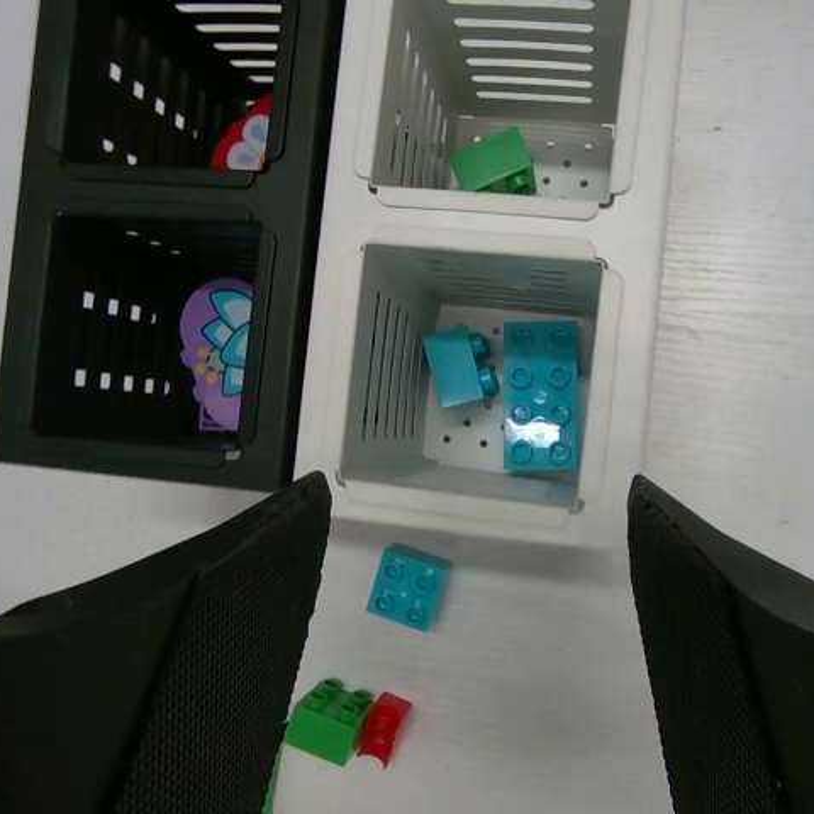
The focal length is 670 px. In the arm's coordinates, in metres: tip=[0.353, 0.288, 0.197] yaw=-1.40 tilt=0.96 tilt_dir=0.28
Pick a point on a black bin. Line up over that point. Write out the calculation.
Black bin: pixel (29, 256)
Spot straight below the gripper: (526, 479)
Offset right in the image ~ -0.164 m
Offset up in the image ~ 0.074 m
Image right, in the arm's axes = (cos(yaw), sin(yaw)) = (cos(-1.40), sin(-1.40)) = (0.170, -0.985)
Image up, in the arm's axes = (-sin(yaw), cos(yaw)) = (0.985, 0.170)
Move = offset right * image right + offset up * image up = -0.164 * (0.170, -0.985) + 0.074 * (0.985, 0.170) = (0.045, 0.174) m
Target = tip + move = (0.353, 0.288) + (0.045, 0.174) = (0.398, 0.462) m
Length of the move = sqrt(0.045**2 + 0.174**2) = 0.180 m
Lined up before the move (within 0.02 m)? 0.180 >= 0.02, so no
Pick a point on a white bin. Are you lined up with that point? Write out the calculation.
White bin: pixel (640, 340)
Spot straight below the gripper: (526, 479)
Offset right in the image ~ 0.039 m
Offset up in the image ~ 0.043 m
Image right, in the arm's axes = (cos(yaw), sin(yaw)) = (cos(-1.40), sin(-1.40)) = (0.170, -0.985)
Image up, in the arm's axes = (-sin(yaw), cos(yaw)) = (0.985, 0.170)
Move = offset right * image right + offset up * image up = 0.039 * (0.170, -0.985) + 0.043 * (0.985, 0.170) = (0.049, -0.031) m
Target = tip + move = (0.353, 0.288) + (0.049, -0.031) = (0.402, 0.257) m
Length of the move = sqrt(0.049**2 + (-0.031)**2) = 0.058 m
Lined up (within 0.02 m)? 0.058 >= 0.02, so no
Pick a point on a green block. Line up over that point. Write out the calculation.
Green block: pixel (490, 161)
Spot straight below the gripper: (526, 479)
Offset right in the image ~ -0.019 m
Offset up in the image ~ 0.131 m
Image right, in the arm's axes = (cos(yaw), sin(yaw)) = (cos(-1.40), sin(-1.40)) = (0.170, -0.985)
Image up, in the arm's axes = (-sin(yaw), cos(yaw)) = (0.985, 0.170)
Move = offset right * image right + offset up * image up = -0.019 * (0.170, -0.985) + 0.131 * (0.985, 0.170) = (0.126, 0.041) m
Target = tip + move = (0.353, 0.288) + (0.126, 0.041) = (0.479, 0.329) m
Length of the move = sqrt(0.126**2 + 0.041**2) = 0.133 m
Lined up before the move (within 0.02 m)? 0.133 >= 0.02, so no
